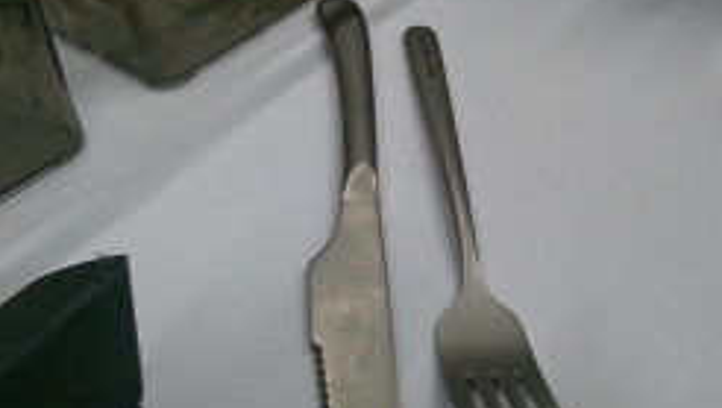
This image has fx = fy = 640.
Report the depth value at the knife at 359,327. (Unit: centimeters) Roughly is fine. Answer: It's roughly 16 centimeters from the lens.
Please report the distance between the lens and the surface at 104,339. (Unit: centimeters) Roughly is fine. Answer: Estimated at 8 centimeters.
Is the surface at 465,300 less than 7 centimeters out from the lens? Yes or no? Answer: No.
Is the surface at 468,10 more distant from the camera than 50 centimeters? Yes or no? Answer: No.
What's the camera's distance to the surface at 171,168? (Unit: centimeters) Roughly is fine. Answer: Depth: 20 centimeters.
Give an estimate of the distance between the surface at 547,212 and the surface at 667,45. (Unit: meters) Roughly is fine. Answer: Roughly 0.12 meters.
